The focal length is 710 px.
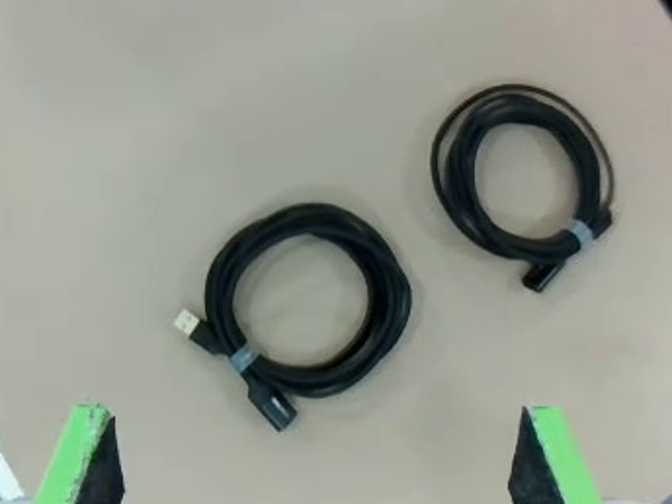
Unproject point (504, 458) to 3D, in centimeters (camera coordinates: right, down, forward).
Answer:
(11.6, 14.0, 46.1)

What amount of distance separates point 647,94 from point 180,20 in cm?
35.6

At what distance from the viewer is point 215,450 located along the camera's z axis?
0.43 m

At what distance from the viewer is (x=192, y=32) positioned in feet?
1.51

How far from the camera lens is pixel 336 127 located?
1.534 feet

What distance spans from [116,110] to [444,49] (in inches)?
9.11

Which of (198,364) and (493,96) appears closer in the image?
(198,364)

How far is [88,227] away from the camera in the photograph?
1.426ft

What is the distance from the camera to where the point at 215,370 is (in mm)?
437

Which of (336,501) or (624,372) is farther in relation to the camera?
(624,372)

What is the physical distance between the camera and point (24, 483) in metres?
0.41

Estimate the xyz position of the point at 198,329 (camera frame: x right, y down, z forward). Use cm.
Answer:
(-8.4, 4.7, 42.5)

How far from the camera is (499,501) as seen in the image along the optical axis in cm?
45.7

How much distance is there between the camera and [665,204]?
0.50 m

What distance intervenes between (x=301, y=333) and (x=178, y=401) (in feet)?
0.29

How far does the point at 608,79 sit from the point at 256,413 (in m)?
0.36

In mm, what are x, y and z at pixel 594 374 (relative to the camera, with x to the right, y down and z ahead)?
(185, 86, 478)

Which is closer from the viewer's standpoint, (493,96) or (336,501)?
(336,501)

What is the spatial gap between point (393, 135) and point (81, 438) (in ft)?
1.25

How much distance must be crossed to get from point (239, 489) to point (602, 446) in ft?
0.84

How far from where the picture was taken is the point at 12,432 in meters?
0.41
